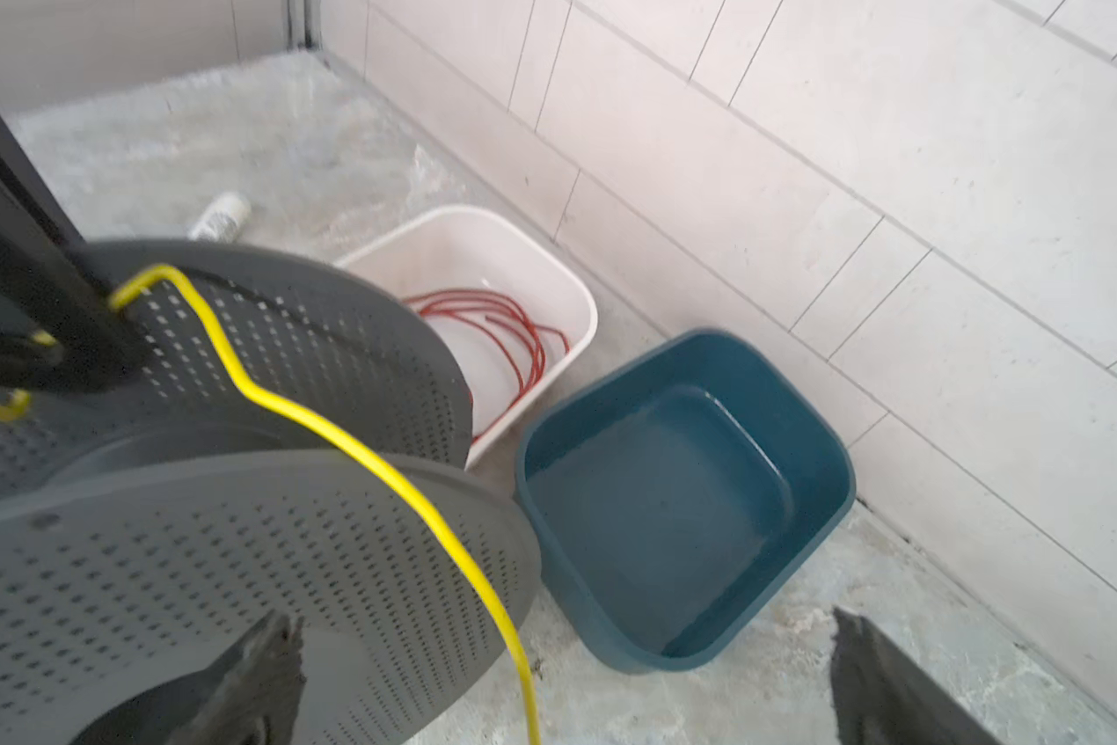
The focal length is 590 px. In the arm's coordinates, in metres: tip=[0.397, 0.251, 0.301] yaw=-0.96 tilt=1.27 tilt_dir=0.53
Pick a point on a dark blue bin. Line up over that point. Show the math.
Dark blue bin: pixel (681, 476)
Where the gripper would land: below the picture
Gap right in the picture ≈ 0.179 m
Gap up in the picture ≈ 0.214 m
Picture right, in the arm's axes = (cos(yaw), sin(yaw)) = (cos(-0.96), sin(-0.96)) = (0.574, -0.819)
Picture up, in the arm's axes = (-sin(yaw), cos(yaw)) = (0.819, 0.574)
Move = gap right × picture right + gap up × picture up = 0.179 × (0.574, -0.819) + 0.214 × (0.819, 0.574) = (0.278, -0.024) m
New position = tip + move = (0.397, 0.251) + (0.278, -0.024) = (0.675, 0.227) m
Distance to move = √(0.278² + (-0.024)²) = 0.279 m
Lined up before moving (within 0.02 m)? 0.279 ≥ 0.02, so no
